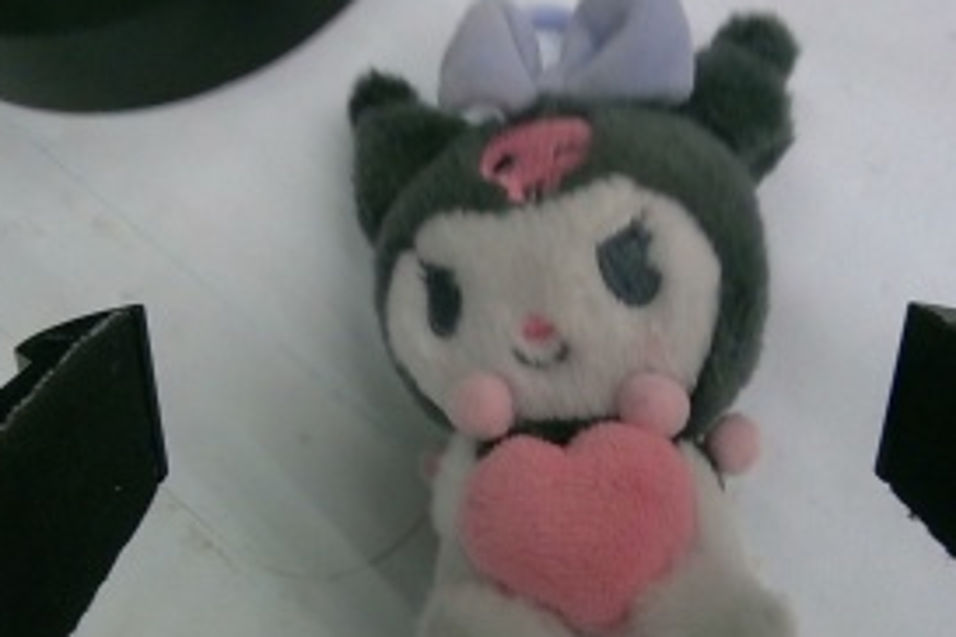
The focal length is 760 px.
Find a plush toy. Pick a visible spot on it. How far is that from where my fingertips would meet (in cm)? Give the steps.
Where the fingertips would meet: at (497, 347), depth ≈ 11.2 cm
Plush toy: at (558, 190), depth ≈ 10.9 cm
Ahead = object depth − fingertip depth = 10.9 − 11.2 = -0.3 cm
Right of the fingertips ≈ 0.9 cm
Down from the fingertips ≈ -2.3 cm
Total distance = √(ahead² + right² + down²) = √((-0.3)² + 0.9² + (-2.3)²) = 2.5 cm
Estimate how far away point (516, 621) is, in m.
0.092
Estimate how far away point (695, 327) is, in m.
0.105
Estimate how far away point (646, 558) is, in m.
0.089
